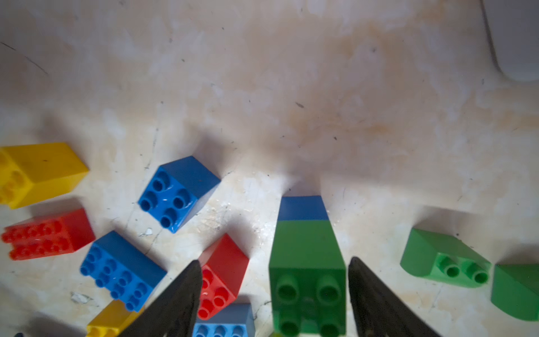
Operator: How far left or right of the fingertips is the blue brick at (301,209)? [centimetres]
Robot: Right: 1.9 cm
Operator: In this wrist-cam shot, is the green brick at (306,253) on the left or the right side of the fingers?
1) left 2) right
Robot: 2) right
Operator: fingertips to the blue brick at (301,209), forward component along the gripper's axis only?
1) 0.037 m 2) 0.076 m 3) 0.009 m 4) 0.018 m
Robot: 1) 0.037 m
